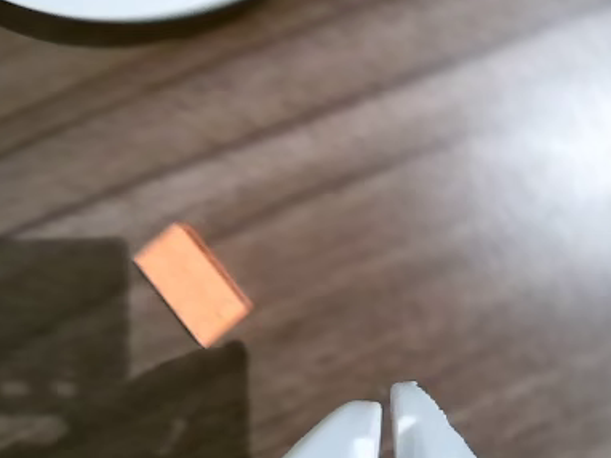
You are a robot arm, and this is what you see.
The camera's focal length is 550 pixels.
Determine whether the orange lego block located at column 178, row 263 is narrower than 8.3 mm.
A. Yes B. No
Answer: B.
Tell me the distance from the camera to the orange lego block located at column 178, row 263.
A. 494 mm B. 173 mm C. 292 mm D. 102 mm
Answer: B.
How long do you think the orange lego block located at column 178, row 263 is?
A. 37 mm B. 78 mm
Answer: A.
